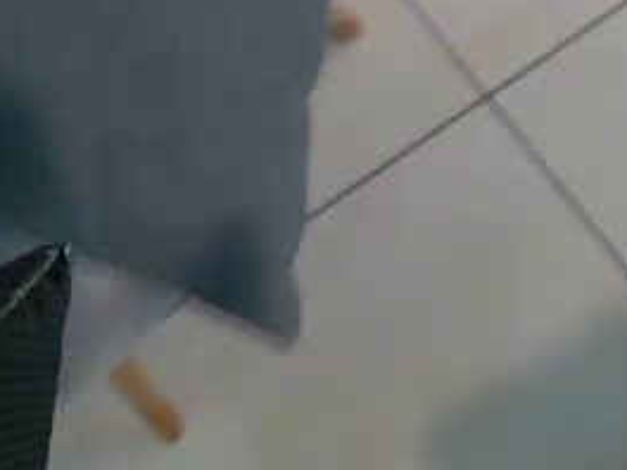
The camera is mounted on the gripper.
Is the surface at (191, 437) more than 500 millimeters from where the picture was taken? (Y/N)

Y

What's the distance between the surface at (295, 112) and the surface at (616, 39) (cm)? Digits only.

58.9

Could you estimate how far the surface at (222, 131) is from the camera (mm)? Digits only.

258

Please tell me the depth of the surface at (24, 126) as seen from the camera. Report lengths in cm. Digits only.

25.0

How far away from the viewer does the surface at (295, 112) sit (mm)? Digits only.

275

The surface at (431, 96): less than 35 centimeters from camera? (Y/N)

N

